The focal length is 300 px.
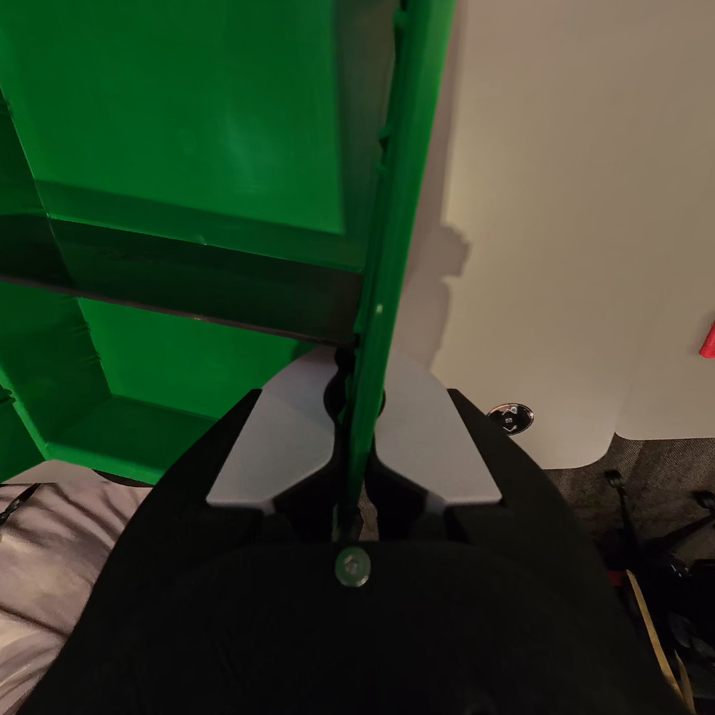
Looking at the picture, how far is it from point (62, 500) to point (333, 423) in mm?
548

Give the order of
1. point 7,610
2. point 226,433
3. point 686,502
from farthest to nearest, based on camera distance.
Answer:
point 686,502 > point 7,610 > point 226,433

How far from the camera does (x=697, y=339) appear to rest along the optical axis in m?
0.211

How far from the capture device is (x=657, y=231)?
0.152 meters

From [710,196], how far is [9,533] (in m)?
0.730

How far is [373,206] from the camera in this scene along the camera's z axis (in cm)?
13.1

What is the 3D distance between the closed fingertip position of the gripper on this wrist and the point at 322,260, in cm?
4.4

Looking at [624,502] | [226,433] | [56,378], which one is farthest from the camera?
[624,502]

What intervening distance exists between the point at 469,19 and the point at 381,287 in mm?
135

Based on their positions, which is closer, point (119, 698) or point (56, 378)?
point (119, 698)

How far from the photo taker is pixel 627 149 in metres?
0.135

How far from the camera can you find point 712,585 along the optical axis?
3.086 feet

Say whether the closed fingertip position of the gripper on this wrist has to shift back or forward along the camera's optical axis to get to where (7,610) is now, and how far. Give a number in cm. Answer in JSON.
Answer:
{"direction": "forward", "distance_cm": 19.1}

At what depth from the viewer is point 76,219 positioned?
158mm

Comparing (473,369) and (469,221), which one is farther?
(473,369)

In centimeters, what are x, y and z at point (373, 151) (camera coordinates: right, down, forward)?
(0.7, -8.5, 12.3)

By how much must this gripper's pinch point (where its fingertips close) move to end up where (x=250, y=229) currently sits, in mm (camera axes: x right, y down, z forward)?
(-50, -55, 1)

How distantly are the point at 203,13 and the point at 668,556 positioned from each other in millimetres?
1999

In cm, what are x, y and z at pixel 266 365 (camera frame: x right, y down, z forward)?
(-5.5, 0.5, 18.3)

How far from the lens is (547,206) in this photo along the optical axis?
0.151 meters

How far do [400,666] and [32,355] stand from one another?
228mm

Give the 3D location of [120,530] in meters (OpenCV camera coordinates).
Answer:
(-0.340, 0.247, 0.429)

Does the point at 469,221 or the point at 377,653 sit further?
the point at 469,221

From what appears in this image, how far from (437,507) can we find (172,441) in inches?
7.49

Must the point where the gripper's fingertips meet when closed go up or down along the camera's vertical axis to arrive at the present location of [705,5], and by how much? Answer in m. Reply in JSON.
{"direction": "up", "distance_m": 0.122}

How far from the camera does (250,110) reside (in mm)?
124

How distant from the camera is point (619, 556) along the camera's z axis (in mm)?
1344
